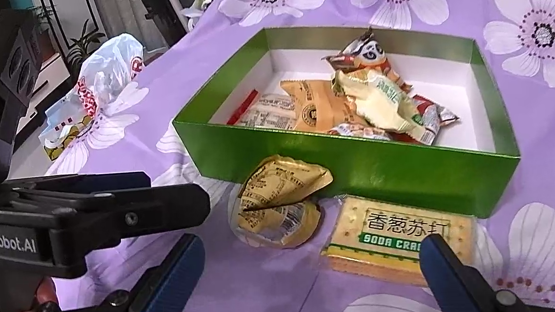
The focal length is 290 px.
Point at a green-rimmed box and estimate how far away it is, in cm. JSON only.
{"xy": [462, 174], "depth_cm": 17.8}
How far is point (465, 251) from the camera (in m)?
0.172
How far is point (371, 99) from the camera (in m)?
0.249
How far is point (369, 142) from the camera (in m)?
0.181
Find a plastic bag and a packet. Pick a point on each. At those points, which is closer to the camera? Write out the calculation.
Plastic bag: pixel (115, 63), depth ≈ 65.4 cm
Packet: pixel (273, 208), depth ≈ 18.8 cm
Comparison: 18.8 < 65.4
Answer: packet
